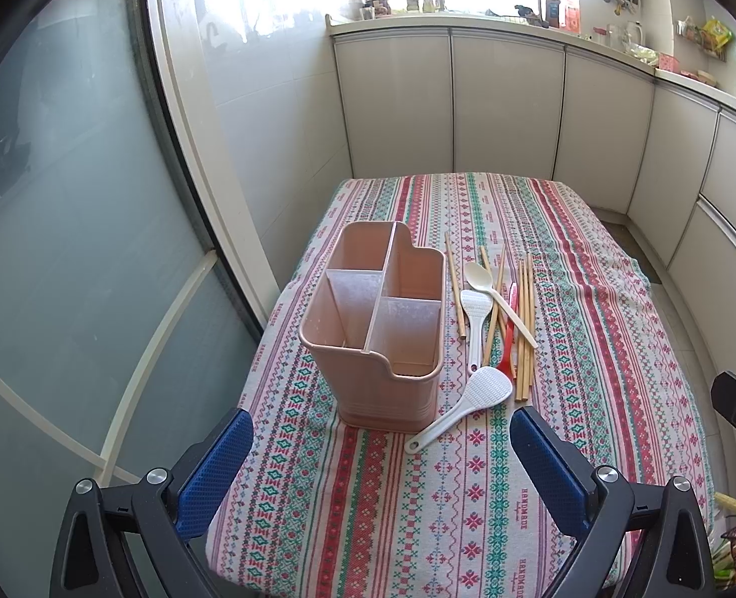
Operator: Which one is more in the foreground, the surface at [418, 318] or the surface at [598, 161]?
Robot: It looks like the surface at [418, 318] is nearer.
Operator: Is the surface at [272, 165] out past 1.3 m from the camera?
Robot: no
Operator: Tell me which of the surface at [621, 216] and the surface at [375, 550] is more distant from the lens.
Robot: Probably the surface at [621, 216].
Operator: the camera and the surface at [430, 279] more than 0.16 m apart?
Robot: yes
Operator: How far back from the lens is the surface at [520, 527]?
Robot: It's roughly 0.195 m from the lens.
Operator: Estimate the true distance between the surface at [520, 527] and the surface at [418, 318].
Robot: 0.219 m
